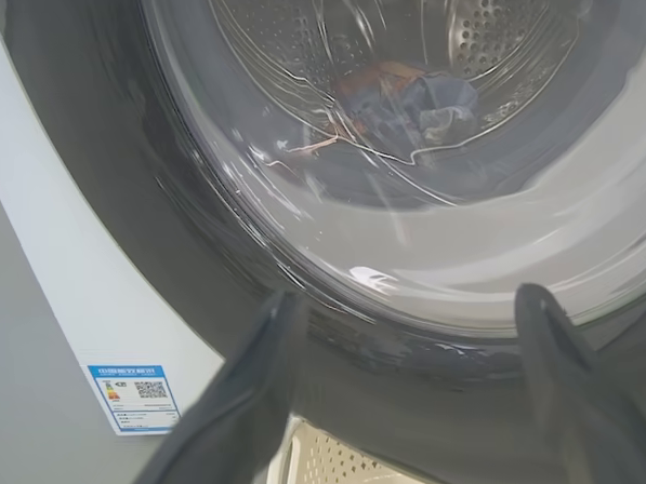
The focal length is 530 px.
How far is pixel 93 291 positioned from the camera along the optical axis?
464 millimetres

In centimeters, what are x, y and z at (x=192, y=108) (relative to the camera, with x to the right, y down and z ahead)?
(-8.1, -8.5, 35.0)

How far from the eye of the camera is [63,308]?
47.8 cm

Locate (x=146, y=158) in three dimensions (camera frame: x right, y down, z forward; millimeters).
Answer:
(-108, -53, 354)

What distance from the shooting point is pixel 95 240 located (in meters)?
0.429

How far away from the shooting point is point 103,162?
1.161 ft

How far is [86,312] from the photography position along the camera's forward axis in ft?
1.575

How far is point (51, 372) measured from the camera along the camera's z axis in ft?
2.247

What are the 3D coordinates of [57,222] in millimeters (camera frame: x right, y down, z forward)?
(-189, -15, 421)

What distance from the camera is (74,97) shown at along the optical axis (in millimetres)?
325

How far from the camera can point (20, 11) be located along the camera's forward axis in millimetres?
284

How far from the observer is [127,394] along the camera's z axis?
21.55 inches
